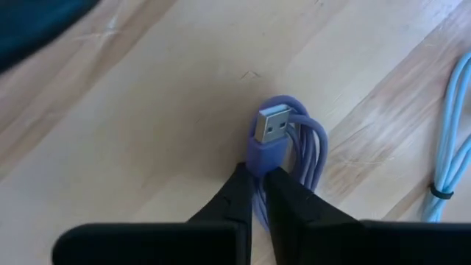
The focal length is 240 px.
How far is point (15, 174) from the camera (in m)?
0.073
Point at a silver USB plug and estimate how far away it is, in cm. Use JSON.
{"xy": [274, 115], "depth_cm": 8.6}
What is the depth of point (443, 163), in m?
0.134
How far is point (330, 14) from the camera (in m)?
0.083
